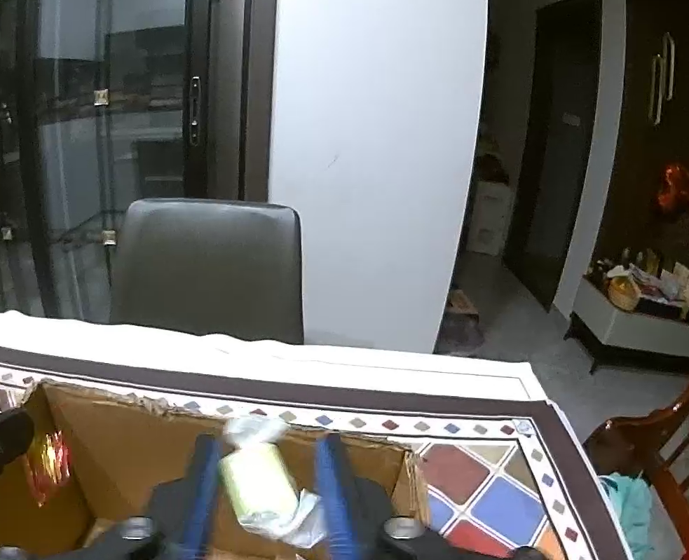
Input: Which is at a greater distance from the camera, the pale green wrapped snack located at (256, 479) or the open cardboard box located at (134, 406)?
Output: open cardboard box
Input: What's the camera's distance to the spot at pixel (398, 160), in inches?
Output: 48.5
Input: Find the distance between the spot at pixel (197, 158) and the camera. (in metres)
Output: 1.298
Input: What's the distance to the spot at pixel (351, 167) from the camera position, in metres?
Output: 1.237
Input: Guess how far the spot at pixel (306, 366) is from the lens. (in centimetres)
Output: 53.5
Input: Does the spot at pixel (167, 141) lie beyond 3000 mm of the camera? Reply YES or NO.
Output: NO
